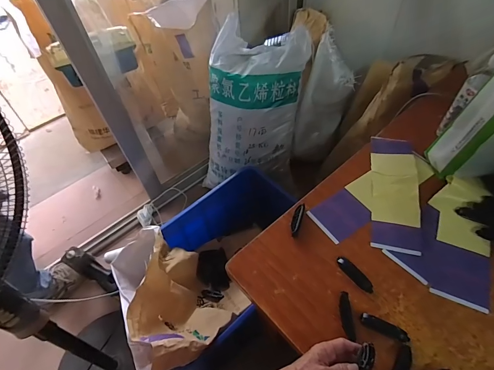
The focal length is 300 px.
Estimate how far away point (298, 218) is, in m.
0.62
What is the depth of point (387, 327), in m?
0.49
